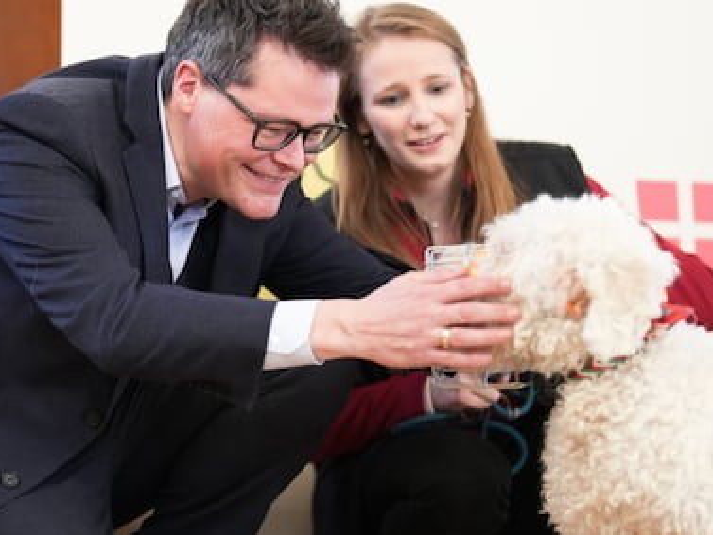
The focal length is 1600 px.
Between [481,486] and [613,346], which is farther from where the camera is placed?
[481,486]

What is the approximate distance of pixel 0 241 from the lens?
7.36 ft

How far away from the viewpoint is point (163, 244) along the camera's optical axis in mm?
2306

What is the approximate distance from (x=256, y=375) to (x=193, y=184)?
420 millimetres

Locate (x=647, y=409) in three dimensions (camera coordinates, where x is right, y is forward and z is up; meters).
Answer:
(0.40, 2.16, -0.19)

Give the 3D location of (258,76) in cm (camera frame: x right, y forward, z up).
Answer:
(-14, 222, 26)

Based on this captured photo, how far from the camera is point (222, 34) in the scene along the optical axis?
2248 millimetres

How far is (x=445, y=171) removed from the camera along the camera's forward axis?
2.85 metres

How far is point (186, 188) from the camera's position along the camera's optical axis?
240 cm

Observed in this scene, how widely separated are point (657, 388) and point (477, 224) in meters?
0.73

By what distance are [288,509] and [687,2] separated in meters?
1.35

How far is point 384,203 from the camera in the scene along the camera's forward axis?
114 inches

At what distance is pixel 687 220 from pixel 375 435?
2.98ft

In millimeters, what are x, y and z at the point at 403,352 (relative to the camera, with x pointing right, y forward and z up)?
(61, 2048, -109)

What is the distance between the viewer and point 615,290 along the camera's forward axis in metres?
2.12

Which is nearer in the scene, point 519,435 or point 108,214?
point 108,214

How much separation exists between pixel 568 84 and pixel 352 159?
630 millimetres

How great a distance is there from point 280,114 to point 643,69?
1349 mm

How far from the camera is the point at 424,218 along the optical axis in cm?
290

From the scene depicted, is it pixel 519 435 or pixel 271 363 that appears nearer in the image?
pixel 271 363

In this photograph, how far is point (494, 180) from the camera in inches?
112
